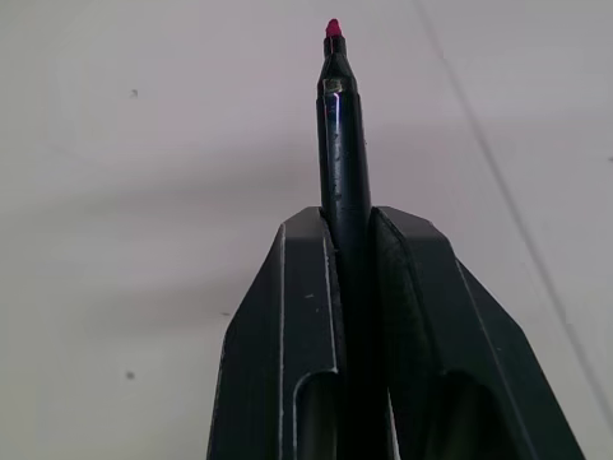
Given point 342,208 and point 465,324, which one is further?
point 342,208

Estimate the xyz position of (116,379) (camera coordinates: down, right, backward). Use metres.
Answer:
(0.047, -0.060, -0.157)

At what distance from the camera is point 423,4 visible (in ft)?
0.863

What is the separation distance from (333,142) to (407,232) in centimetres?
2.7

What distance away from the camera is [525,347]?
66 millimetres

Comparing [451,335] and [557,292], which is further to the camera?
[557,292]

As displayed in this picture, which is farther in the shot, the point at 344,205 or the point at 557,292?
the point at 557,292

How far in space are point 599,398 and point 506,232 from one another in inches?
2.72

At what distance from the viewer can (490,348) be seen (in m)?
0.063

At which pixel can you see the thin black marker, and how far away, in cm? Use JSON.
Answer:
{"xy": [339, 156], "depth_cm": 9.4}

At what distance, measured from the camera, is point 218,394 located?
6.1 cm

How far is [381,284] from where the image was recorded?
83 mm

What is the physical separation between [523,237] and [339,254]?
0.513 feet

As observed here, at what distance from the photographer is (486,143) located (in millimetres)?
232

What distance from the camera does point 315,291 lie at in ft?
0.221

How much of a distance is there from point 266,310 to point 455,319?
0.024m

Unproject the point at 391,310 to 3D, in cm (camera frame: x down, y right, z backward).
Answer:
(1.2, 1.3, -7.6)

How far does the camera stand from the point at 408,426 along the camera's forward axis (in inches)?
2.72
